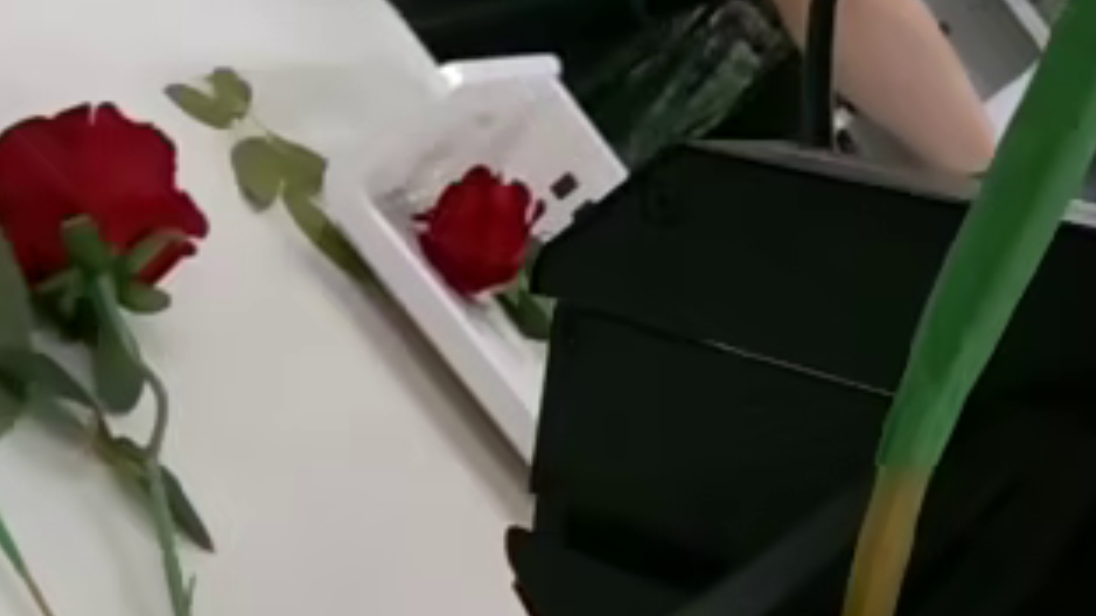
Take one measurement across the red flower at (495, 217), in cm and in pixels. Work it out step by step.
Real size ≈ 7.7 cm
Edge pixels: (439, 274), (528, 185)
Size in pixels = √((528 - 439)² + (274 - 185)²) = 126 px
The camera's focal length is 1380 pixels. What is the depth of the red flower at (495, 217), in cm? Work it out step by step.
Distance = focal length · real size / size in pixels = 1380 · 7.7 / 126 = 84.3 cm
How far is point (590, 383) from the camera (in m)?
0.15
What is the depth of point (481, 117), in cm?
89.4
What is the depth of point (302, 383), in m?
0.69
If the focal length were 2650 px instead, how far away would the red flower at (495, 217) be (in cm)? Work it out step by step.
Distance = focal length · real size / size in pixels = 2650 · 7.7 / 126 = 161.9 cm
